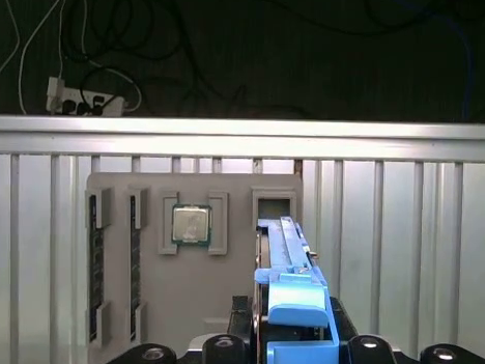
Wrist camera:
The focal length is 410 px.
The estimated width of the processor @ [190, 225] is 0.036 m.
The actual distance between the processor @ [190, 225] and the disk @ [297, 312] is close to 0.269 m.
The depth at the grey tray @ [193, 301] is 0.393 m.
